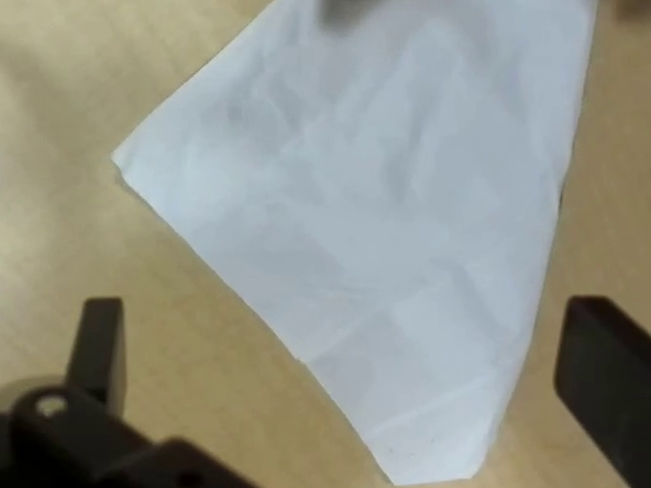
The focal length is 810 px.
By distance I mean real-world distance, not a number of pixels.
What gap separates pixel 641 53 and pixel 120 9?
7.26 inches

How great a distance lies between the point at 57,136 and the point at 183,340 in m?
0.092

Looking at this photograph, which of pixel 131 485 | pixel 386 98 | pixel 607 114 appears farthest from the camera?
pixel 607 114

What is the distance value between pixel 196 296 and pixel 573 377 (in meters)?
0.171

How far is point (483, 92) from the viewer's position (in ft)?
0.977

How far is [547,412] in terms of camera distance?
354 millimetres

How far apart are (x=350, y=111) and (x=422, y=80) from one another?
0.089 ft

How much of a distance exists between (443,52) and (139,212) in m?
0.121

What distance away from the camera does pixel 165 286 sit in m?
0.302

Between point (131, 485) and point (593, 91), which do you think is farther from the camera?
point (593, 91)

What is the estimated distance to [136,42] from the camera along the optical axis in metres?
0.271

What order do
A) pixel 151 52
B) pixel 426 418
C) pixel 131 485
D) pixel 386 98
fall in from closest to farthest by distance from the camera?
pixel 131 485, pixel 151 52, pixel 386 98, pixel 426 418

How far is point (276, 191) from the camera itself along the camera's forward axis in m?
0.297

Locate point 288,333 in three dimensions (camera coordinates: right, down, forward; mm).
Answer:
(-15, 35, 318)

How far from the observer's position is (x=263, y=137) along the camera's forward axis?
290 mm

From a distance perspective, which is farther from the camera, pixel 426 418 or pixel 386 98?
pixel 426 418

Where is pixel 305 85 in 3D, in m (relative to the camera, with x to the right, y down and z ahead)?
(-0.008, -0.056, 0.286)

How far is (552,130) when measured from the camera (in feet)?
1.005

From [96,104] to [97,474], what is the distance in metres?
0.204

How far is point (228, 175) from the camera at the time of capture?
0.292 m

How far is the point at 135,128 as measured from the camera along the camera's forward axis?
28.0cm

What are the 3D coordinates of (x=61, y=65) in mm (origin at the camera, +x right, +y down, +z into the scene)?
(-91, -62, 267)

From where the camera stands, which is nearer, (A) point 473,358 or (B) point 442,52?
(B) point 442,52
